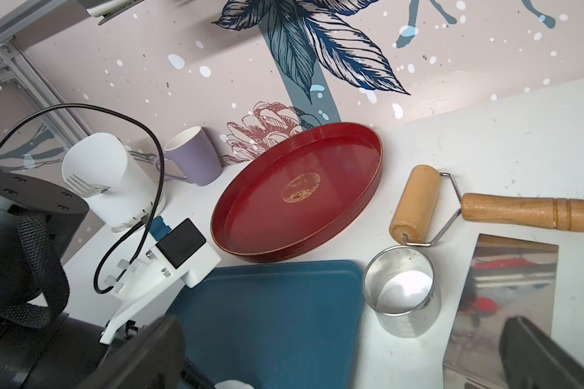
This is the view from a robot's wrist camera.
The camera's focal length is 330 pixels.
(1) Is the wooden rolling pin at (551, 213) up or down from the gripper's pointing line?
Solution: down
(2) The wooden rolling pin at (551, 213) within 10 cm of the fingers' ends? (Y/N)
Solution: N
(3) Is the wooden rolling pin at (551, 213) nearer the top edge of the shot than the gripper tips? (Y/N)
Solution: Y
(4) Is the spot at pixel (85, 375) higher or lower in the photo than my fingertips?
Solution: lower
